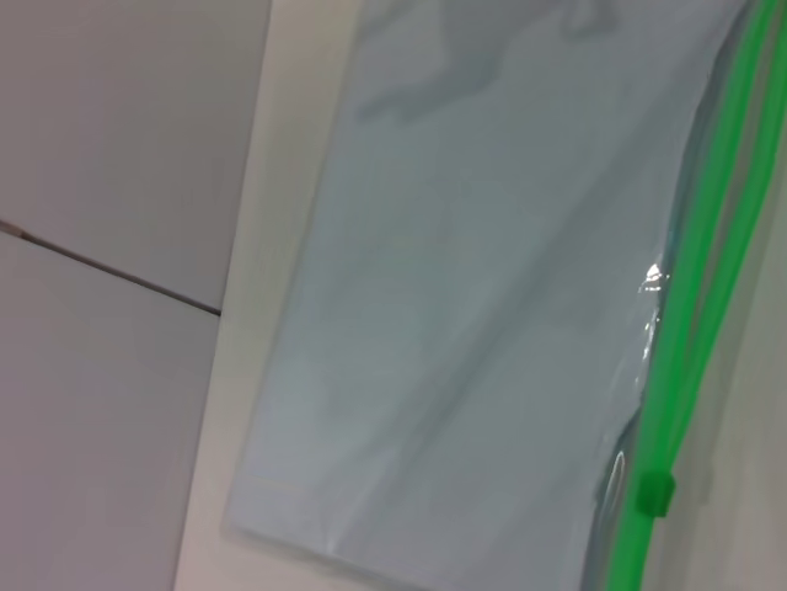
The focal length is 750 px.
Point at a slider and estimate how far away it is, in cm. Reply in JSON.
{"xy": [654, 495], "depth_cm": 25.4}
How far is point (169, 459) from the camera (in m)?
0.40
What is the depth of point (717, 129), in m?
0.28
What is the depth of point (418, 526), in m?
0.31
